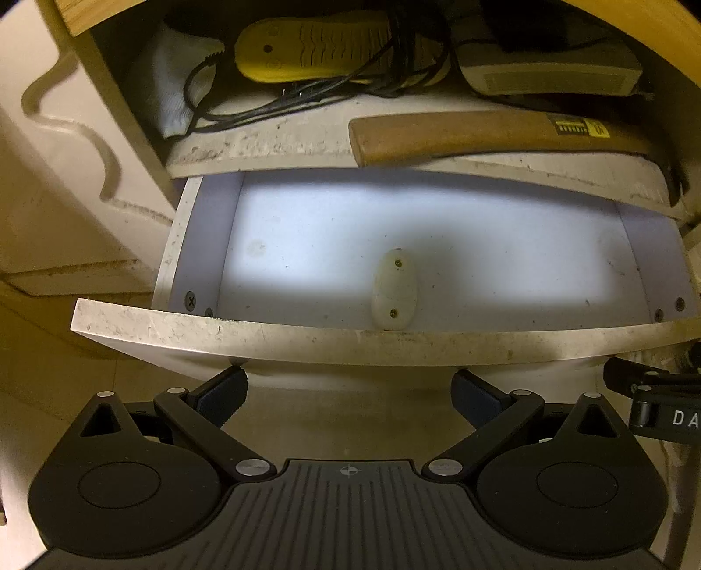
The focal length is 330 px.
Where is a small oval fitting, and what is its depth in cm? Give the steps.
Position in the image: (393, 289)
Edges: (372, 288), (418, 291)
Span in pixels = sqrt((418 - 372)**2 + (291 - 288)**2) = 46 px
Actual span ~ 3.2 cm
Distance from the camera = focal length * actual span / span in pixels = 330 * 3.2 / 46 = 23.0 cm
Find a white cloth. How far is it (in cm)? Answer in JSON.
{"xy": [171, 91], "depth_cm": 15.9}
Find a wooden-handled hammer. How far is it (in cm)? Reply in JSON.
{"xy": [482, 136], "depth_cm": 16.1}
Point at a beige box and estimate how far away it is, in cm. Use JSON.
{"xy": [547, 73], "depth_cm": 16.0}
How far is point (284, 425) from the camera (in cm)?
20.8
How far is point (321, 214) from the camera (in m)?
0.26
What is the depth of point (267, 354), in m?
0.12
